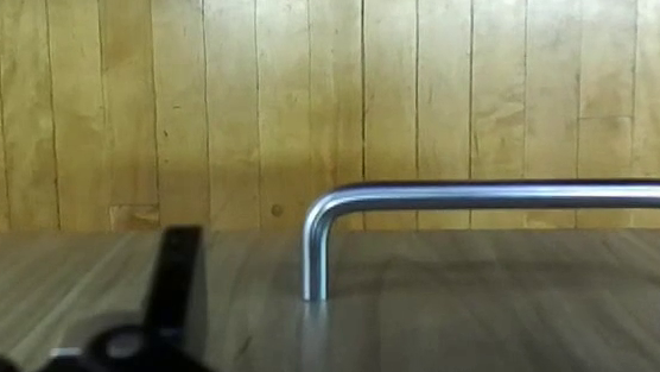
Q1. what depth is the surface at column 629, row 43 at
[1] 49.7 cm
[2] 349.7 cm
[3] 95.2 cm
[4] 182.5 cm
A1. [3]

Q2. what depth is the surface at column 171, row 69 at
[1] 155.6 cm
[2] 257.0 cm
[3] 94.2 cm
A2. [3]

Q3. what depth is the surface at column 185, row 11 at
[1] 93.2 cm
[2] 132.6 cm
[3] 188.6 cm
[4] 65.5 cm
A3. [1]

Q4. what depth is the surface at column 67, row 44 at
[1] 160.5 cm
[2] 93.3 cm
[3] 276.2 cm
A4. [2]

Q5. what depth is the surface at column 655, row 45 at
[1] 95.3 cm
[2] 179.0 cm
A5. [1]

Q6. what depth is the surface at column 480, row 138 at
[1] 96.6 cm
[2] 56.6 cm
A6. [1]

